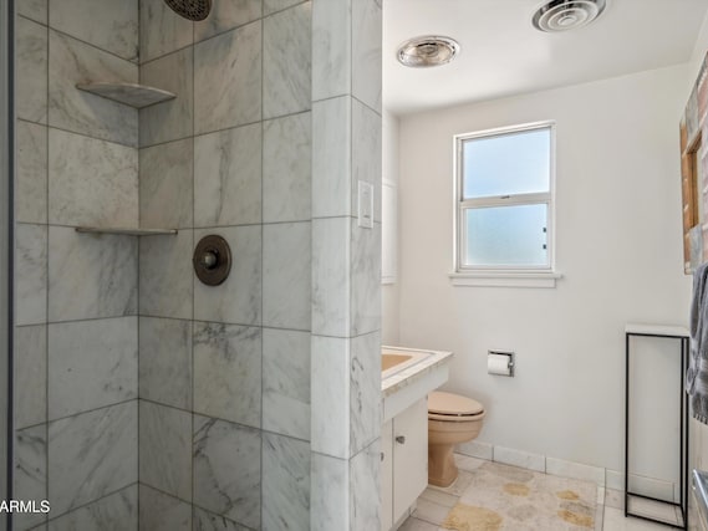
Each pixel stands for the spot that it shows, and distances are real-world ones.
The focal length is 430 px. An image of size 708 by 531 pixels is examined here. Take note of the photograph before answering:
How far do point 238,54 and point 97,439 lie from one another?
1.34 m

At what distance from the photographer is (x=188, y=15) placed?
1.31 metres

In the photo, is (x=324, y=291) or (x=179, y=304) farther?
(x=179, y=304)

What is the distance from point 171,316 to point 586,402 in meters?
2.39

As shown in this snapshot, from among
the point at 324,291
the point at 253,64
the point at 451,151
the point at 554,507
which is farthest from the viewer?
the point at 451,151

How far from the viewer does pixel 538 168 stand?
9.12ft

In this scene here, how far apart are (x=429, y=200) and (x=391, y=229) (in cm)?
35

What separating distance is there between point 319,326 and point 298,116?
59 centimetres

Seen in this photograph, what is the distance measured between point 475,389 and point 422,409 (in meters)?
0.94

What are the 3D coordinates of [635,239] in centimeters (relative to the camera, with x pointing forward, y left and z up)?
(243, -161, 15)

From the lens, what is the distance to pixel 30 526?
1.31 meters

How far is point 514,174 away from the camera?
287cm

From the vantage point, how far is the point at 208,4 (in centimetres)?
134

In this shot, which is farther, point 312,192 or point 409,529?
point 409,529

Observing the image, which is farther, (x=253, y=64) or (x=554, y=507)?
(x=554, y=507)

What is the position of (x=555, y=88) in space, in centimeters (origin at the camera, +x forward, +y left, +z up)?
(265, -125, 110)

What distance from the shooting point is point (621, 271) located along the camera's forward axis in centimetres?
247

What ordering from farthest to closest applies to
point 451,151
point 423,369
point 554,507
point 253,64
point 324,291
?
point 451,151 → point 554,507 → point 423,369 → point 253,64 → point 324,291

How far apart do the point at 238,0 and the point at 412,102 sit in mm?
1752

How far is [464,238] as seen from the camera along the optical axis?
302 cm

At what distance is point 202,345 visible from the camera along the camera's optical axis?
140cm

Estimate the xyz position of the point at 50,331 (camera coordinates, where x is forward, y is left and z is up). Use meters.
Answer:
(1.35, 0.95, -0.21)

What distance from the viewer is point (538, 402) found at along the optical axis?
2705 mm
